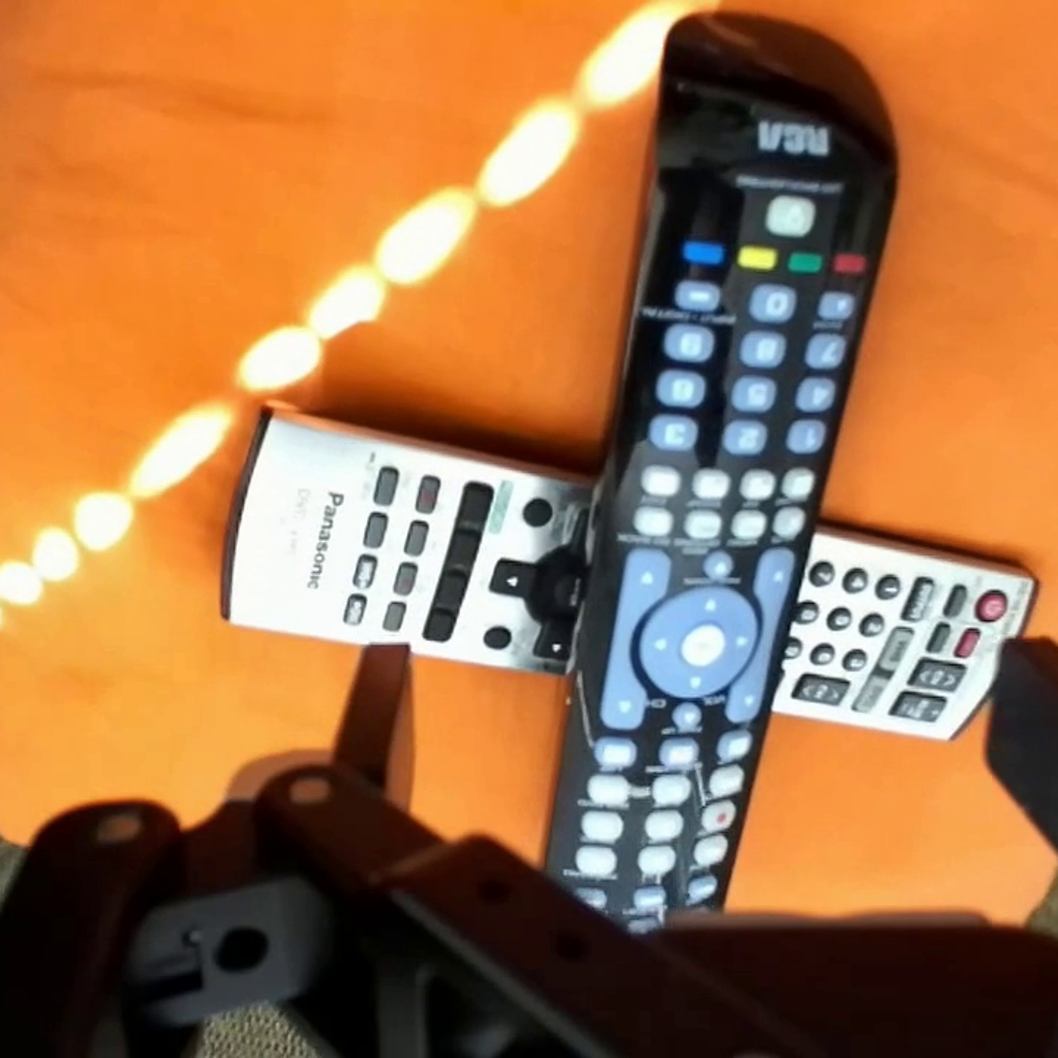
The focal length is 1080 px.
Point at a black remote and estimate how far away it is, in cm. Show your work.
Pixel: (775, 163)
Edge pixels: (609, 460), (819, 493)
Span in the image = sqrt((819 - 609)^2 + (493 - 460)^2) = 213 px
Actual span: about 3.8 cm
Distance = focal length * actual span / span in the image = 1080 * 3.8 / 213 = 19.3 cm
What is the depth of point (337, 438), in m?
0.218
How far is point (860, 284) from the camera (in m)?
0.181
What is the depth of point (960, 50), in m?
0.202
